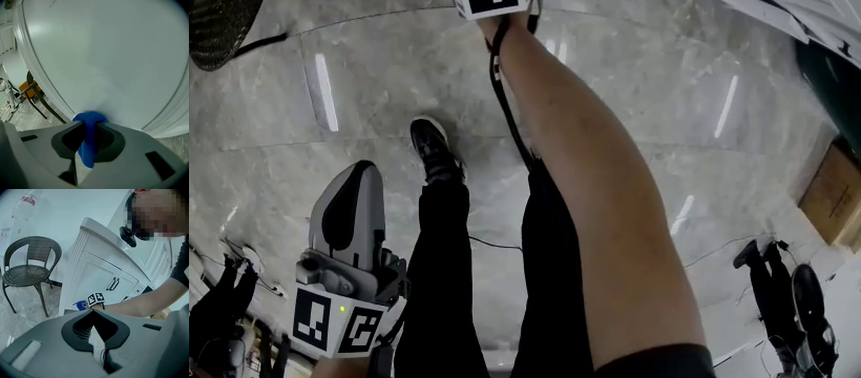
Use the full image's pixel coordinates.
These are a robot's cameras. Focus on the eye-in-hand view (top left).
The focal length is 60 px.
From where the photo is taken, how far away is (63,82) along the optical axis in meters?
0.079

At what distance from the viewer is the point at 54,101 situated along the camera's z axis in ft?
0.541

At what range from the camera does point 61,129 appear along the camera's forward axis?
0.201ft

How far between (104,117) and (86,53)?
0.108 metres

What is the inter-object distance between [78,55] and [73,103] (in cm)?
9.6

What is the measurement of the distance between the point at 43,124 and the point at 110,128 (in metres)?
0.752

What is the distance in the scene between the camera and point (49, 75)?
0.258ft

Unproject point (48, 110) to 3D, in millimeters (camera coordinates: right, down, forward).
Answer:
(-585, 214, 560)

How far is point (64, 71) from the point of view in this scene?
0.201ft

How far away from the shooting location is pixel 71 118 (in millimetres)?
239

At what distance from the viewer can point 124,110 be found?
7.2 centimetres

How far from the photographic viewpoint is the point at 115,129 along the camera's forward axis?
68 mm

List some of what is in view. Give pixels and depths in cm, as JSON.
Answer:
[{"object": "blue cloth", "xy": [89, 139], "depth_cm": 9.3}, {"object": "white cabinet door", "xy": [111, 58], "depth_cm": 3.7}]

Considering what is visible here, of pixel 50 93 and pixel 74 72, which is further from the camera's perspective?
pixel 50 93

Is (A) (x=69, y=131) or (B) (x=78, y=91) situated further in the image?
(B) (x=78, y=91)

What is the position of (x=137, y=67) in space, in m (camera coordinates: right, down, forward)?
(0.032, -0.020, 0.034)

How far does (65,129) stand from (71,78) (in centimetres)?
6.9

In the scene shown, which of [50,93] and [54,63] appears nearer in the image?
[54,63]
